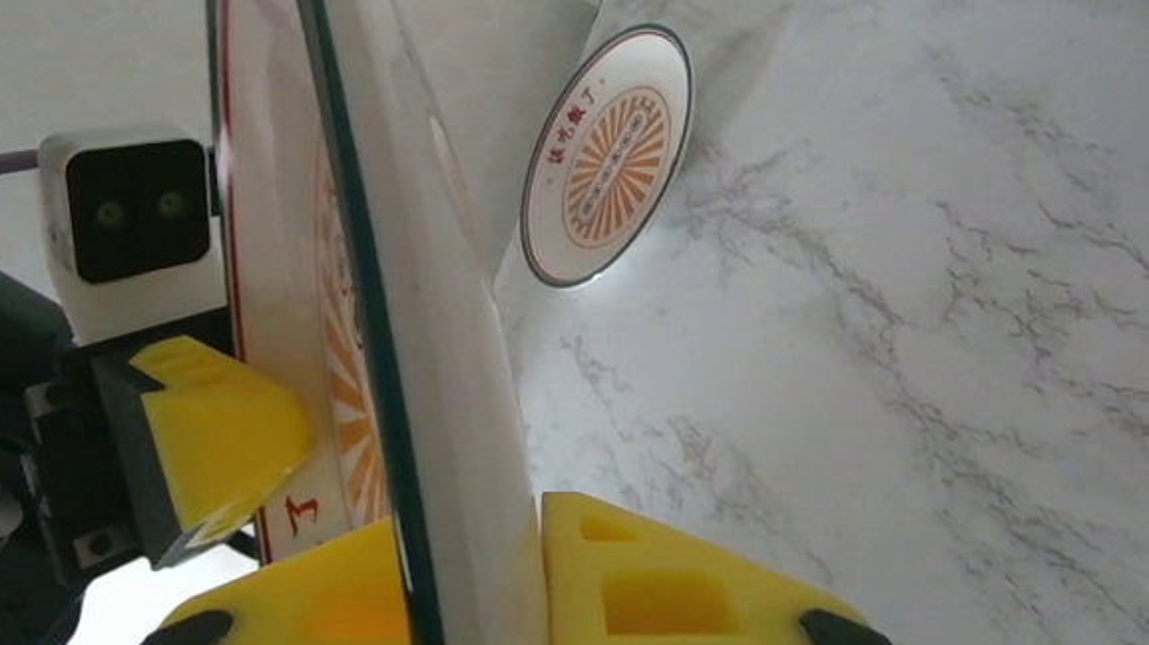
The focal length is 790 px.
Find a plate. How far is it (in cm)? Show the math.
Location: (612, 142)
Edge pixels: (539, 277), (672, 34)
Span in pixels = √((672 − 539)² + (277 − 34)²) = 277 px
True span ≈ 19.6 cm
Distance = focal length × true span ÷ span in pixels = 790 × 19.6 ÷ 277 = 55.9 cm
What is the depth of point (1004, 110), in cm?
32.3
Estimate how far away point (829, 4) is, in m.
0.44
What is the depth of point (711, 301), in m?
0.44
